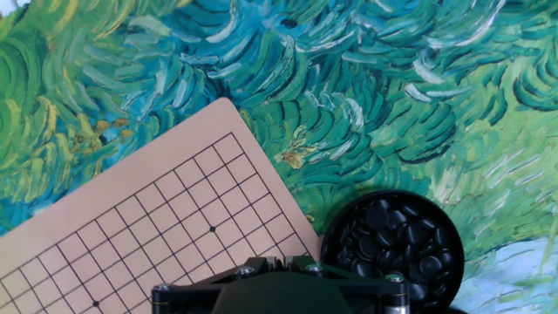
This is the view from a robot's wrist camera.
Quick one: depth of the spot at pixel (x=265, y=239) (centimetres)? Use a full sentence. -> In camera coordinates, the spot at pixel (x=265, y=239) has a depth of 39.3 centimeters.
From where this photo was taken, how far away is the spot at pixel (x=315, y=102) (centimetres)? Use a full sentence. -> The z-distance from the camera to the spot at pixel (x=315, y=102) is 38.7 centimeters.
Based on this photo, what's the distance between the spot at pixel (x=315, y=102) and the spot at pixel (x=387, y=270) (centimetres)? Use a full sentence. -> The straight-line distance between the spot at pixel (x=315, y=102) and the spot at pixel (x=387, y=270) is 17.2 centimeters.
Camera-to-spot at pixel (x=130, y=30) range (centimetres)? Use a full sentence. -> Relative to the camera, the spot at pixel (x=130, y=30) sits at a depth of 38.1 centimeters.
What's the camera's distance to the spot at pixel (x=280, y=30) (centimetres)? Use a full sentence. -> In this image, the depth of the spot at pixel (x=280, y=30) is roughly 38.4 centimeters.
